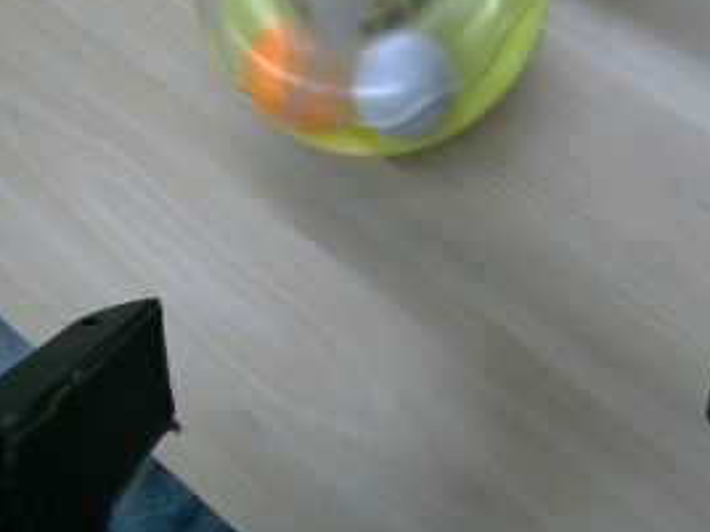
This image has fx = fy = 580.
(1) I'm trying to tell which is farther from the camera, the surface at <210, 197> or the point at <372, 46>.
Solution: surface at <210, 197>
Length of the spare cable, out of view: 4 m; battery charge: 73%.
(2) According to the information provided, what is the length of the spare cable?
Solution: 4 m
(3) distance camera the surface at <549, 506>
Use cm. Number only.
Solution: 16.5
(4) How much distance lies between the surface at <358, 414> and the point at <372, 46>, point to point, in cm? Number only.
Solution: 11.0
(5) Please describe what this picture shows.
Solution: The picture shows a pale wood-grain surface with a yellow-green, partly transparent container holding an orange ball-like object and a whitish one at the top, and a black gripper finger at the lower left.
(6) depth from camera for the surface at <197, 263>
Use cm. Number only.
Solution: 20.0
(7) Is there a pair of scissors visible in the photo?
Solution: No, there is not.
